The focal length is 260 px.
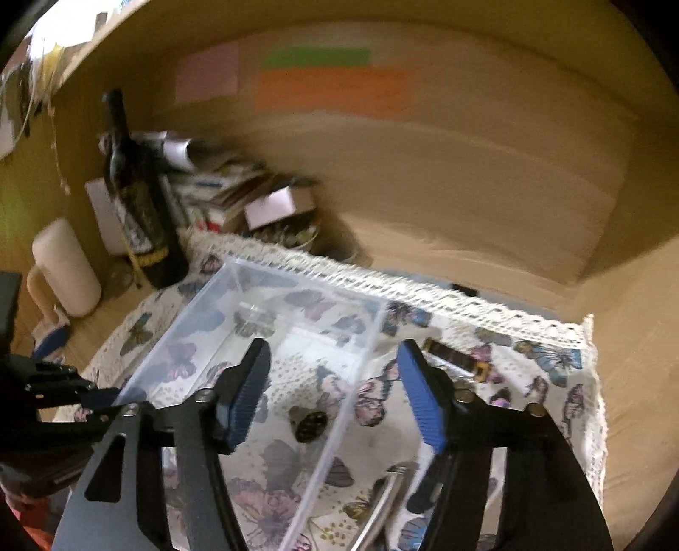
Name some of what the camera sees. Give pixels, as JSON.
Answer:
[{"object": "cream cylinder", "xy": [66, 267]}]

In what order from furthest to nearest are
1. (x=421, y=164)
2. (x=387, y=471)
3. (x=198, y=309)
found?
1. (x=421, y=164)
2. (x=198, y=309)
3. (x=387, y=471)

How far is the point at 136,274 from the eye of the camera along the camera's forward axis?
355 mm

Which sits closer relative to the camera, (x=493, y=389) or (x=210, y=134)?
(x=493, y=389)

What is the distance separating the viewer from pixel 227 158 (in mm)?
338

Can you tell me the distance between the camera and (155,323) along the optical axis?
276 millimetres

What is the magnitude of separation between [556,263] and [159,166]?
0.563 meters

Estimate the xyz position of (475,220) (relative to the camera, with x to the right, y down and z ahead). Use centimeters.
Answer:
(18.7, -8.0, 30.1)

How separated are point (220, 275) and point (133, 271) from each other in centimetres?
26.6

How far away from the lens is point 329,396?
22.6 cm

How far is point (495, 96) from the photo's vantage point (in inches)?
7.56

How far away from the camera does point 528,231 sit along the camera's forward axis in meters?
0.274

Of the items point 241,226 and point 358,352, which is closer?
point 358,352

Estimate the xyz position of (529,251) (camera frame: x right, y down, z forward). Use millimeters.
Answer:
(274, -41, 289)

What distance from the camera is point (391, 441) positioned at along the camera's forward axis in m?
0.194

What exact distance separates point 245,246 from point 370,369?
0.212m

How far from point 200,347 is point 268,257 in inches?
5.42

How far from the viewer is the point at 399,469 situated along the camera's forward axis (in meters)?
0.166
